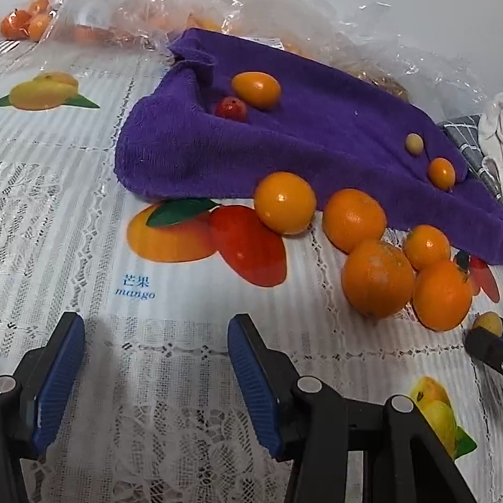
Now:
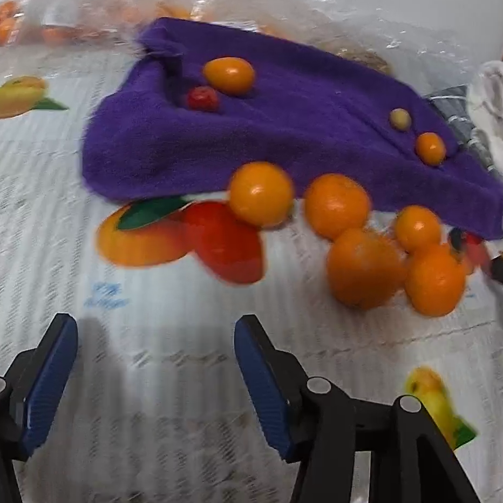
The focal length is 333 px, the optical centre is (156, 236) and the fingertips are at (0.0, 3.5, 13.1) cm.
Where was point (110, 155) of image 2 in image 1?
[146, 153]
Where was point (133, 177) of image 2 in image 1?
[166, 177]
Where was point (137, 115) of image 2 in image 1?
[172, 119]
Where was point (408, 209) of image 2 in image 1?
[420, 228]
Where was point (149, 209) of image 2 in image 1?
[178, 208]
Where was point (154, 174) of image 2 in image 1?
[186, 175]
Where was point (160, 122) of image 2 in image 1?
[193, 127]
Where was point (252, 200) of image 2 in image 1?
[277, 207]
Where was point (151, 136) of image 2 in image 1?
[185, 140]
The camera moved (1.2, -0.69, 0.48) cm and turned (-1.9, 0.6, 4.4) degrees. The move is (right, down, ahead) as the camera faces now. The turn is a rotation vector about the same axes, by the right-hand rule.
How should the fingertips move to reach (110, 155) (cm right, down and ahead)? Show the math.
Match in image 1: (146, 153)
Lens distortion: small
Corrected for the turn = (146, 153) rotated by (1.9, -0.6, -4.4) degrees = (136, 142)
Parallax in x = 136 − 110 = 26 px
Pixels from centre = 136 − 156 = -20 px
Depth = (focal length × move right − pixels from centre × move ahead) ÷ parallax = (333 × 1.2 − (-20) × 0.48) ÷ 26 = (399.6 − (-9.6)) ÷ 26 = 409.2 ÷ 26 = 15.7 cm
Right of the camera ≈ -2.2 cm
Down from the camera ≈ -4.0 cm
From the fingertips = (right, down, depth) − fingertips = (-2.2, -4.0, 15.7) − (0.0, 3.5, 13.1) = (-2.2, -7.5, 2.6) cm
Would the fingertips close on that exact spot? no
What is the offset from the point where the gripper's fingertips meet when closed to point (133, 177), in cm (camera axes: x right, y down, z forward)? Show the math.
Match in image 1: (166, 177)
Lens distortion: small
Corrected for the turn = (166, 177) rotated by (1.9, -0.6, -4.4) degrees = (158, 165)
Parallax in x = 158 − 133 = 25 px
Pixels from centre = 158 − 156 = 2 px
Depth = (focal length × move right − pixels from centre × move ahead) ÷ parallax = (333 × 1.2 − 2 × 0.48) ÷ 25 = (399.6 − 0.96) ÷ 25 = 398.64 ÷ 25 = 15.9 cm
Right of the camera = (x − centre x) × depth ÷ focal length = (133 − 156) × 15.9 ÷ 333 = -1.1 cm
Down from the camera = (y − centre y) × depth ÷ focal length = (177 − 236) × 15.9 ÷ 333 = -2.8 cm
From the fingertips = (right, down, depth) − fingertips = (-1.1, -2.8, 15.9) − (0.0, 3.5, 13.1) = (-1.1, -6.3, 2.8) cm
Would the fingertips close on that exact spot? no
